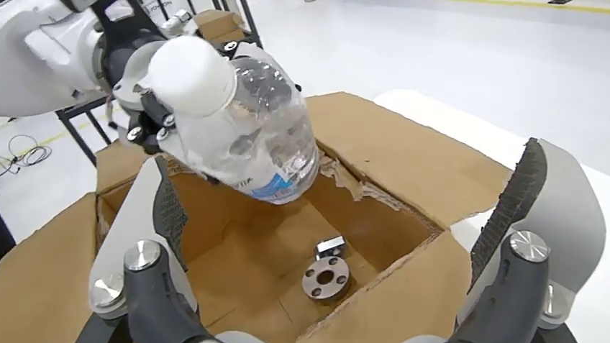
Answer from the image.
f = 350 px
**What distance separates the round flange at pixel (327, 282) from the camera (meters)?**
~0.402 meters.

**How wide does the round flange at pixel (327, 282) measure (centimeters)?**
~5.5 centimeters.

